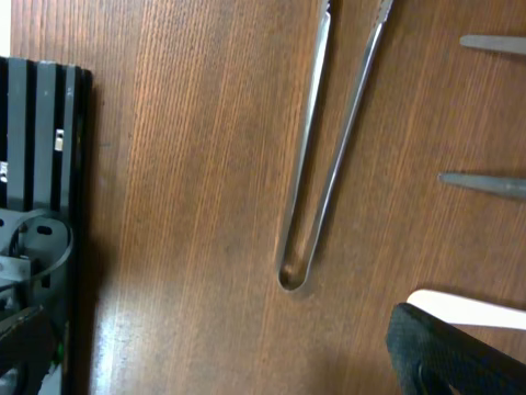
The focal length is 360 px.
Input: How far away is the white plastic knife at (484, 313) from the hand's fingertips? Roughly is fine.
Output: 0.25 m
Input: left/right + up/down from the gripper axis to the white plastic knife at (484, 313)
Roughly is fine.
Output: right: 0.19 m and down: 0.11 m
